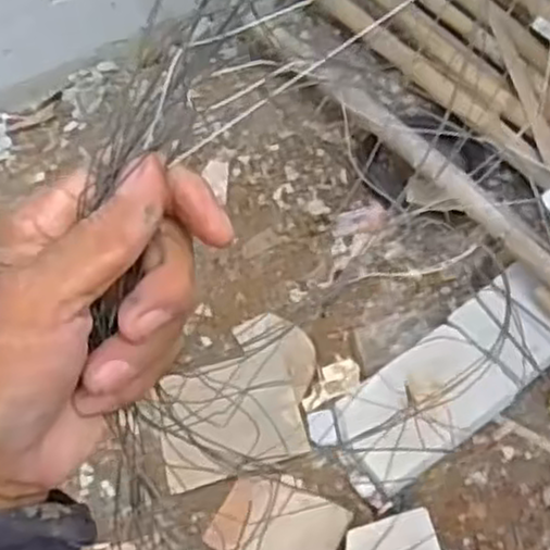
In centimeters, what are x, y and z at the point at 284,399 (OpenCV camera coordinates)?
(1.9, 25.1, 163.7)

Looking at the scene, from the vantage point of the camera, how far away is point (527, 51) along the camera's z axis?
199.3 cm

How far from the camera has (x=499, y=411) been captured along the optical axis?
1.569 metres

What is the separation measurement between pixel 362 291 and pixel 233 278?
28.7 centimetres

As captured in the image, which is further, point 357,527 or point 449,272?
point 449,272

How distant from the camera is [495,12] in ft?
6.734

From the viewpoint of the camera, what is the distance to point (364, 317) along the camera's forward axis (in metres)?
1.715

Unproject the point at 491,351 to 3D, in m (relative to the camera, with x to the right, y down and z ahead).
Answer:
(0.433, 0.153, 1.600)

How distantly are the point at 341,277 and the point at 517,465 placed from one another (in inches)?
21.31

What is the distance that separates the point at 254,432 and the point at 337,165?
2.273 feet

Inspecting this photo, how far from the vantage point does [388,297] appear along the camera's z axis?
1742mm

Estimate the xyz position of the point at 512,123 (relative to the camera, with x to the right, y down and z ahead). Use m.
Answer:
(0.550, -0.352, 1.862)

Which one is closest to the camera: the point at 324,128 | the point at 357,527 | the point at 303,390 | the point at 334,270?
the point at 357,527

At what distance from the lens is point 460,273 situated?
5.782ft

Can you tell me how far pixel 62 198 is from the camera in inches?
12.23

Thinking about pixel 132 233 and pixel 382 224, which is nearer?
pixel 132 233

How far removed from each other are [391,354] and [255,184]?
0.559 m

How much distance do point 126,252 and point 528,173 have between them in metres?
1.676

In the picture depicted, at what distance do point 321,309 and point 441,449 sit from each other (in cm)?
39.2

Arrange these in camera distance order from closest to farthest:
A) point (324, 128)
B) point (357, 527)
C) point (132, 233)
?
point (132, 233) → point (357, 527) → point (324, 128)

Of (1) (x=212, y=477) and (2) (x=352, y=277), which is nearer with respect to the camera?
(1) (x=212, y=477)

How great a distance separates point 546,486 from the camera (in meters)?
1.521

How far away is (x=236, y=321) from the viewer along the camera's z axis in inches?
68.55
